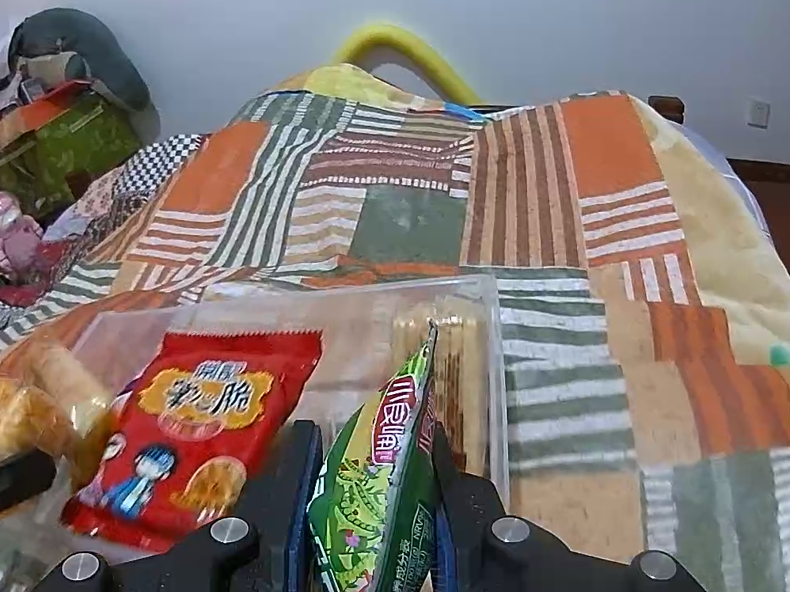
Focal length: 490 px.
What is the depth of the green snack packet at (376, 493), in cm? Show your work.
Physical span ≈ 2.3 cm
Edges: (314, 493), (436, 494)
Span in the image = √((436 - 314)² + (494 - 493)²) = 122 px
Depth = focal length × physical span / span in the image = 490 × 2.3 / 122 = 9.2 cm
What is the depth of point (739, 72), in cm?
105.0
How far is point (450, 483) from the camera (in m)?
0.092
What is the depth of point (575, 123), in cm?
53.0
